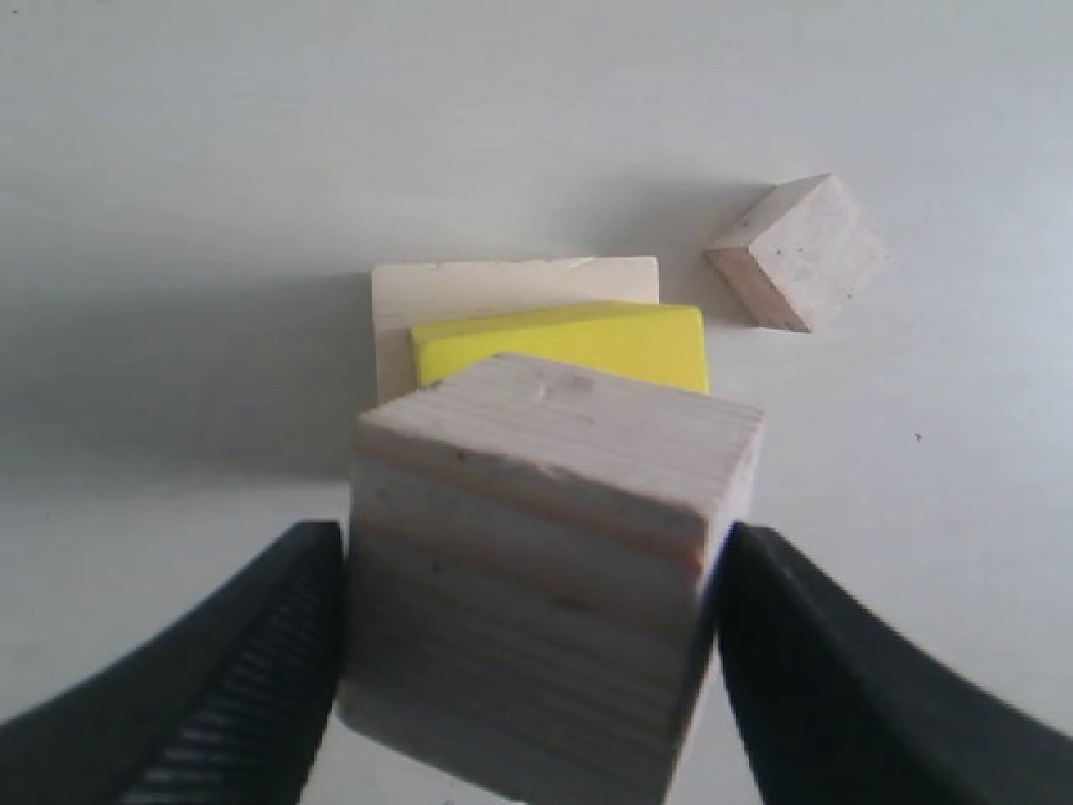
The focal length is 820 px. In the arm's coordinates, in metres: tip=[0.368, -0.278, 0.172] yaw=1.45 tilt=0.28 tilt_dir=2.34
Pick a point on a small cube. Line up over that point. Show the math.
Small cube: at (802, 252)
Spot straight below the gripper: (544, 584)
Offset right in the picture ≈ 0.117 m
Offset up in the picture ≈ 0.045 m
Picture right, in the arm's axes = (cos(yaw), sin(yaw)) = (cos(1.45), sin(1.45)) = (0.121, 0.993)
Picture up, in the arm's axes = (-sin(yaw), cos(yaw)) = (-0.993, 0.121)
Move = offset right × picture right + offset up × picture up = 0.117 × (0.121, 0.993) + 0.045 × (-0.993, 0.121) = (-0.031, 0.122) m
Target = tip + move = (0.368, -0.278) + (-0.031, 0.122) = (0.337, -0.156) m
Distance to move = √((-0.031)² + 0.122²) = 0.126 m
Lined up before the move (within 0.02 m)? 0.126 ≥ 0.02, so no
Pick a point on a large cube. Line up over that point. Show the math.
Large cube: at (545, 503)
Spot straight below the gripper: (544, 584)
Offset right in the picture ≈ -0.003 m
Offset up in the picture ≈ 0.019 m
Picture right, in the arm's axes = (cos(yaw), sin(yaw)) = (cos(1.45), sin(1.45)) = (0.121, 0.993)
Picture up, in the arm's axes = (-sin(yaw), cos(yaw)) = (-0.993, 0.121)
Move = offset right × picture right + offset up × picture up = -0.003 × (0.121, 0.993) + 0.019 × (-0.993, 0.121) = (-0.019, -0.001) m
Target = tip + move = (0.368, -0.278) + (-0.019, -0.001) = (0.349, -0.279) m
Distance to move = √((-0.019)² + (-0.001)²) = 0.019 m
Lined up before the move (within 0.02 m)? 0.019 < 0.02, so yes
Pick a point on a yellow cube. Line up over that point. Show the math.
Yellow cube: at (627, 339)
Spot straight below the gripper: (544, 584)
Offset right in the picture ≈ 0.028 m
Offset up in the picture ≈ 0.029 m
Picture right, in the arm's axes = (cos(yaw), sin(yaw)) = (cos(1.45), sin(1.45)) = (0.121, 0.993)
Picture up, in the arm's axes = (-sin(yaw), cos(yaw)) = (-0.993, 0.121)
Move = offset right × picture right + offset up × picture up = 0.028 × (0.121, 0.993) + 0.029 × (-0.993, 0.121) = (-0.025, 0.031) m
Target = tip + move = (0.368, -0.278) + (-0.025, 0.031) = (0.343, -0.247) m
Distance to move = √((-0.025)² + 0.031²) = 0.040 m
Lined up before the move (within 0.02 m)? 0.040 ≥ 0.02, so no
